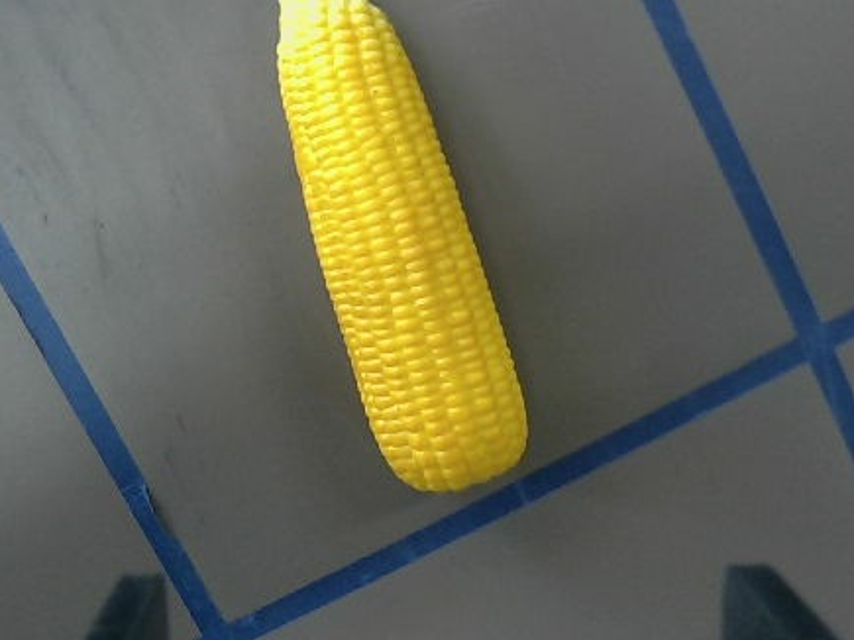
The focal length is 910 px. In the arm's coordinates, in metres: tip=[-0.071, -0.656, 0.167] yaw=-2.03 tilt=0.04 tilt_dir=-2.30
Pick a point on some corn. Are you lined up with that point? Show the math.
Corn: at (421, 322)
Spot straight below the gripper: (392, 409)
Offset right in the picture ≈ 0.008 m
Offset up in the picture ≈ 0.027 m
Picture right, in the arm's axes = (cos(yaw), sin(yaw)) = (cos(-2.03), sin(-2.03)) = (-0.443, -0.896)
Picture up, in the arm's axes = (-sin(yaw), cos(yaw)) = (0.896, -0.443)
Move = offset right × picture right + offset up × picture up = 0.008 × (-0.443, -0.896) + 0.027 × (0.896, -0.443) = (0.021, -0.019) m
New position = tip + move = (-0.071, -0.656) + (0.021, -0.019) = (-0.050, -0.675) m
Length of the move = √(0.021² + (-0.019)²) = 0.028 m
Lined up (within 0.02 m)? 0.028 ≥ 0.02, so no
